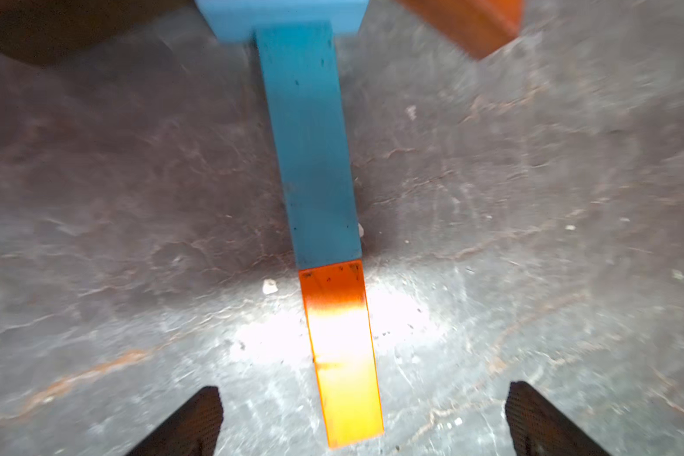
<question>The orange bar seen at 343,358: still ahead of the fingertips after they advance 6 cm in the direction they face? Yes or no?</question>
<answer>no</answer>
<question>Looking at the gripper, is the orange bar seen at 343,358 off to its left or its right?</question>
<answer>left</answer>
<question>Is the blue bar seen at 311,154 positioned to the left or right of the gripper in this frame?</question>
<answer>left</answer>
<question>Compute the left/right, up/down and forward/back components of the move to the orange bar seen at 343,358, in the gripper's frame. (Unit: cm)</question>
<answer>left 1.0 cm, down 2.7 cm, forward 3.9 cm</answer>
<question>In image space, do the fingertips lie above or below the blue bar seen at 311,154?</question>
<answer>below</answer>
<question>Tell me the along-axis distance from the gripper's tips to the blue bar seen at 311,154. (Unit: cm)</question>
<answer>6.0 cm</answer>
